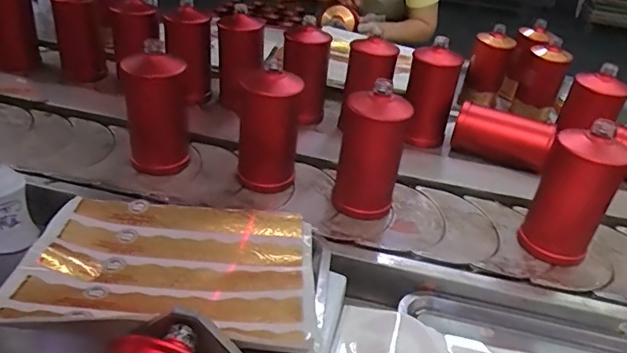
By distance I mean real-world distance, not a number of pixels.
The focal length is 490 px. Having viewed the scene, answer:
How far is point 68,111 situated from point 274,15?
1.71m

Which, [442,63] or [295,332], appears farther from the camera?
[442,63]

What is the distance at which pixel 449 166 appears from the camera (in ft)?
2.79

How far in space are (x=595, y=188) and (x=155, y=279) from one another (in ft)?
1.75

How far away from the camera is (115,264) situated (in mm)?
535

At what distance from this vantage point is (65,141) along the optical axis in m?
0.84

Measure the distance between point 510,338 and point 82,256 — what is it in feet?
1.62

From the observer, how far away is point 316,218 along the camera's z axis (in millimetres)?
713

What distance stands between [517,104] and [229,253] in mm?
817

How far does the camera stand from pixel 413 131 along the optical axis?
2.894 feet

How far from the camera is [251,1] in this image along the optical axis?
8.244 ft

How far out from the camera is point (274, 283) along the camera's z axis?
529mm

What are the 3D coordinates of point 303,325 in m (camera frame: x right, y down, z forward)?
(-0.010, 0.145, 0.474)

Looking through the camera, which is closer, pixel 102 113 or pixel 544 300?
pixel 544 300

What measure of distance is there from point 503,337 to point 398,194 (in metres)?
0.26

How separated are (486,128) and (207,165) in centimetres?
50.4

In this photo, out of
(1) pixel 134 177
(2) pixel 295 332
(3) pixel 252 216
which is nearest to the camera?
(2) pixel 295 332

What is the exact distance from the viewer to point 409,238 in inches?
26.54

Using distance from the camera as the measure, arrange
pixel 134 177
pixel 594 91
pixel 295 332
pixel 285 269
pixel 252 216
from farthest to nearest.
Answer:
pixel 594 91
pixel 134 177
pixel 252 216
pixel 285 269
pixel 295 332

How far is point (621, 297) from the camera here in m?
0.62

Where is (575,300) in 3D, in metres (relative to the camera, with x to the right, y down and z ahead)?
(0.318, 0.151, 0.592)

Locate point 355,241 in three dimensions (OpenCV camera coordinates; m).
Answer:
(0.055, 0.085, 0.639)

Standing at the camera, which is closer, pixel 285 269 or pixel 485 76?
pixel 285 269
